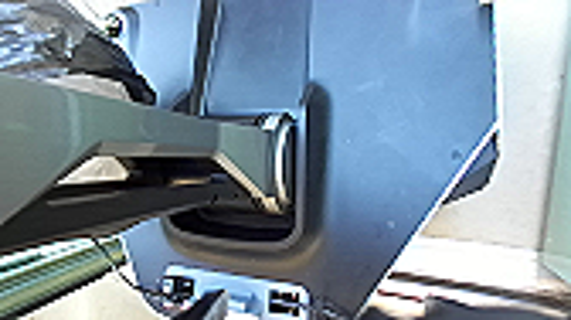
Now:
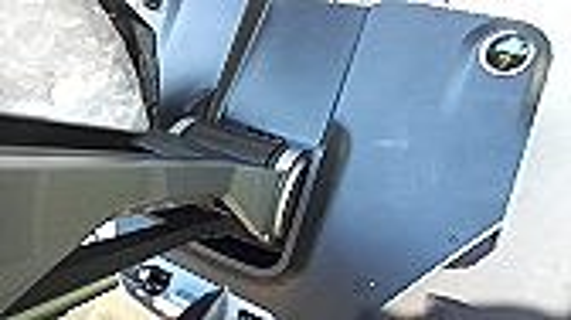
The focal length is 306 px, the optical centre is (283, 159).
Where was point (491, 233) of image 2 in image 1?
[490, 135]
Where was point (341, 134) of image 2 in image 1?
[319, 92]
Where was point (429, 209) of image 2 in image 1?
[424, 134]
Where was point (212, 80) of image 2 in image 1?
[185, 83]
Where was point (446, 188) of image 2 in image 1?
[434, 110]
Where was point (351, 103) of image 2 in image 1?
[321, 63]
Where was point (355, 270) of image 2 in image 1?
[370, 216]
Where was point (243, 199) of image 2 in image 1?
[236, 157]
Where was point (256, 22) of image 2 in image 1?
[214, 21]
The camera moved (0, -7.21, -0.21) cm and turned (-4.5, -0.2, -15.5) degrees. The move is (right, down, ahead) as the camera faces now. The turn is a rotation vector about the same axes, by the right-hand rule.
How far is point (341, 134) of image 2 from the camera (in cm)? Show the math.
Same point in image 1: (319, 92)
Lens distortion: small
With the camera's turn undone = (319, 92) rotated by (4.5, 0.2, 15.5) degrees = (341, 79)
Shift in y = 79 − 134 = -55 px
Pixels from centre = 79 − 159 = -80 px
Depth = (focal length × move down − pixels from centre × move ahead) ÷ shift = (306 × (-7.21) − (-80) × (-0.21)) ÷ (-55) = (-2206.26 − 16.8) ÷ (-55) = -2223.06 ÷ (-55) = 40.4 cm
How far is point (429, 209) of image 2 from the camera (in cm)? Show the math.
Same point in image 1: (424, 134)
Lens distortion: small
With the camera's turn undone = (424, 134) rotated by (4.5, 0.2, 15.5) degrees = (431, 149)
Shift in y = 149 − 209 = -60 px
Pixels from centre = 149 − 159 = -10 px
Depth = (focal length × move down − pixels from centre × move ahead) ÷ shift = (306 × (-7.21) − (-10) × (-0.21)) ÷ (-60) = (-2206.26 − 2.1) ÷ (-60) = -2208.36 ÷ (-60) = 36.8 cm
